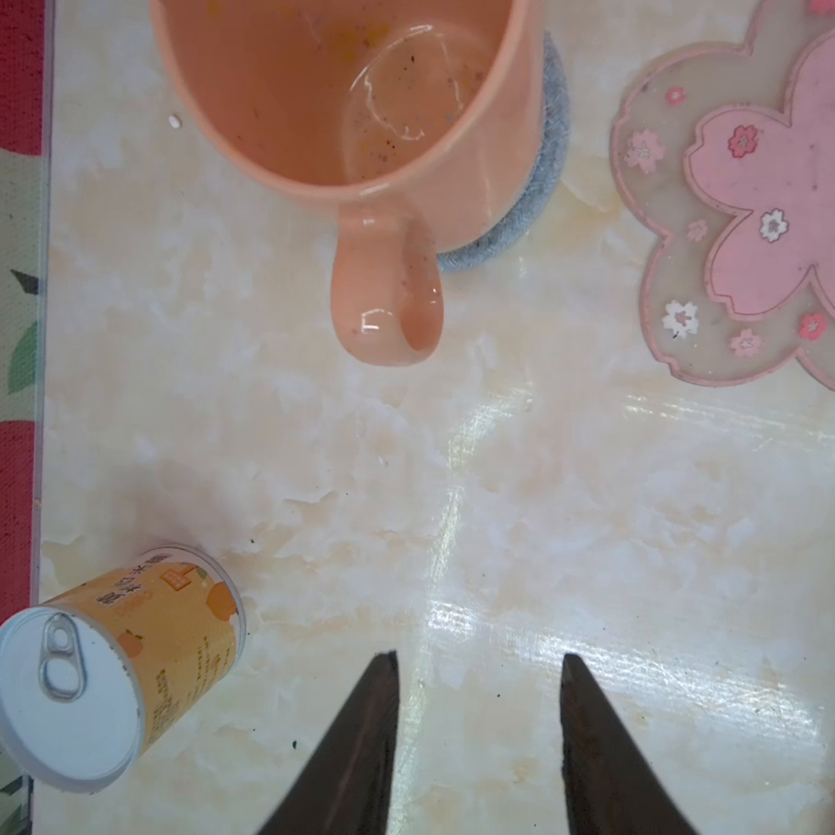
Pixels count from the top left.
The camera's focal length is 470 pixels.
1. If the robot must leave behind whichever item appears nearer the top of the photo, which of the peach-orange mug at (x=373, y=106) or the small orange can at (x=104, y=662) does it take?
The small orange can.
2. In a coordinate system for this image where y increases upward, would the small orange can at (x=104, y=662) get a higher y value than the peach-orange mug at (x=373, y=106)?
No.
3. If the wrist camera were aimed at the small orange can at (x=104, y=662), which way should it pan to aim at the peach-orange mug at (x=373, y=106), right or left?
Right.
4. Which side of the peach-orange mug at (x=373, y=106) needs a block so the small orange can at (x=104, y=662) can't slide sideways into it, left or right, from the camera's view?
Left.
